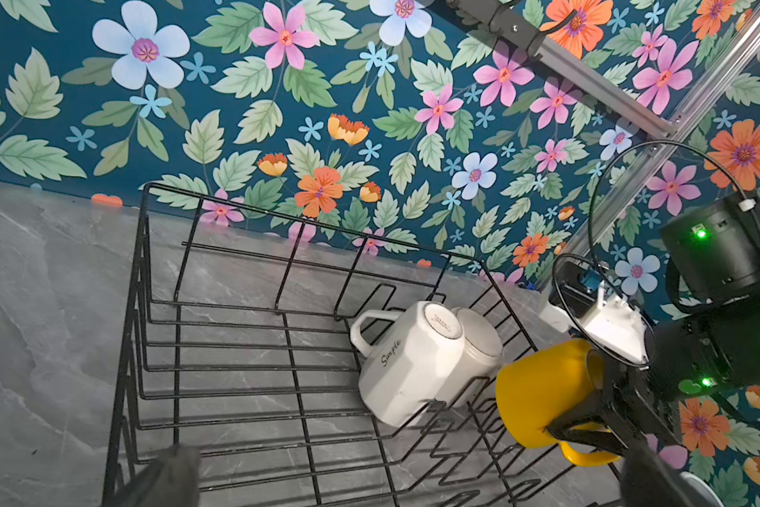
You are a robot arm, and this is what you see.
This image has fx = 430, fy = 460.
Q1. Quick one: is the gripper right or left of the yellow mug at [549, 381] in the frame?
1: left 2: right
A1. 1

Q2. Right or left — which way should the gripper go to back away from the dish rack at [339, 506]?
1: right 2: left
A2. 1

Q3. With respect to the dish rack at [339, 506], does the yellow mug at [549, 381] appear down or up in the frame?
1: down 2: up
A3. 2

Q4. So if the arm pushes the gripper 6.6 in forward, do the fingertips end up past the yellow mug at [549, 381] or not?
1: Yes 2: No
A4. 2

